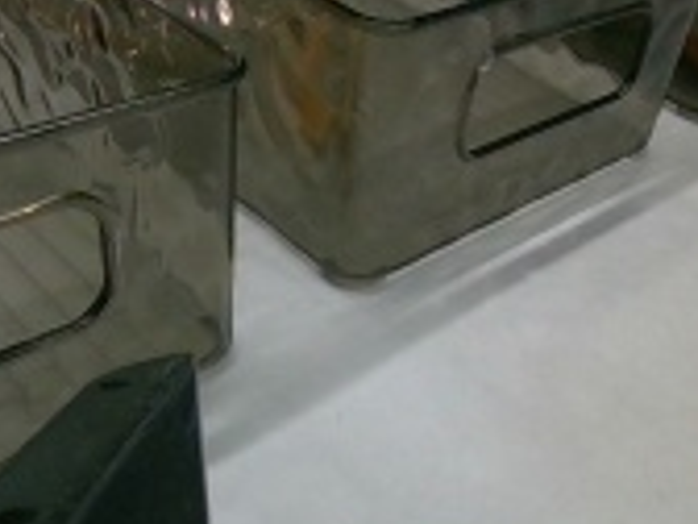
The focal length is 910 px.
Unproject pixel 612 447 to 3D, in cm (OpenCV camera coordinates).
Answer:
(6.5, 4.5, 21.3)

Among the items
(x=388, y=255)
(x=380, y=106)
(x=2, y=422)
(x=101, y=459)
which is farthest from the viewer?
(x=388, y=255)

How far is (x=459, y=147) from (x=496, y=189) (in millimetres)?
31

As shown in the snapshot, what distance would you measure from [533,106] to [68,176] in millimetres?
220

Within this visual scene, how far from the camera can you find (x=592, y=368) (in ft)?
0.77

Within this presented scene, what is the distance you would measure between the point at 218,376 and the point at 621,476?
100 millimetres

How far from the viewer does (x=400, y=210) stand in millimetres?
242

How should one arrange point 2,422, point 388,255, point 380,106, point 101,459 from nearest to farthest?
1. point 101,459
2. point 2,422
3. point 380,106
4. point 388,255

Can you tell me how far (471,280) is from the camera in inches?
10.20

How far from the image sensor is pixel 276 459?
7.95 inches

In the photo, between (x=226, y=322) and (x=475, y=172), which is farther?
(x=475, y=172)

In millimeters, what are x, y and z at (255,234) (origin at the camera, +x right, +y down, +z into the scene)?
(-26, -7, 266)

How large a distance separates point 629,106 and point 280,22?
0.13m

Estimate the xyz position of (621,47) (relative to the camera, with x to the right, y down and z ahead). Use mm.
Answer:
(90, -70, 297)

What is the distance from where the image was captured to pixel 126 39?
0.706 feet

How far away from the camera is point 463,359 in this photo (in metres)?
0.23

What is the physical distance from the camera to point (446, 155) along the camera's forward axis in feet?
0.79

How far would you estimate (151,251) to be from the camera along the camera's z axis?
0.617 ft

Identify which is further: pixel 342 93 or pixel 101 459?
pixel 342 93

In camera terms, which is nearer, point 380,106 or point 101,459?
point 101,459

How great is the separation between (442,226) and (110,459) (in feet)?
0.64

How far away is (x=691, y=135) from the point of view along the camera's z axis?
0.34 meters

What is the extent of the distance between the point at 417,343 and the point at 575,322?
4.7cm
